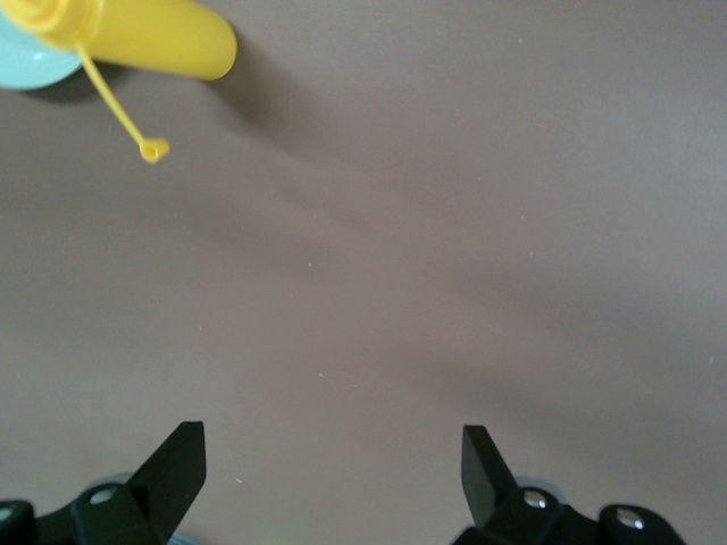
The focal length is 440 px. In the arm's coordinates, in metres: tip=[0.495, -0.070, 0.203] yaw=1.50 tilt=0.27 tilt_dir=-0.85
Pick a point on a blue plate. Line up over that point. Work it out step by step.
Blue plate: pixel (31, 65)
Going straight down, the gripper lands at: (398, 272)
Gap right in the picture ≈ -0.288 m
Gap up in the picture ≈ 0.162 m
Picture right, in the arm's axes = (cos(yaw), sin(yaw)) = (cos(1.50), sin(1.50)) = (0.071, 0.997)
Picture up, in the arm's axes = (-sin(yaw), cos(yaw)) = (-0.997, 0.071)
Move = gap right × picture right + gap up × picture up = -0.288 × (0.071, 0.997) + 0.162 × (-0.997, 0.071) = (-0.182, -0.276) m
Target = tip + move = (0.495, -0.070) + (-0.182, -0.276) = (0.313, -0.346) m
Length of the move = √((-0.182)² + (-0.276)²) = 0.331 m
Lined up before moving (within 0.02 m)? 0.331 ≥ 0.02, so no
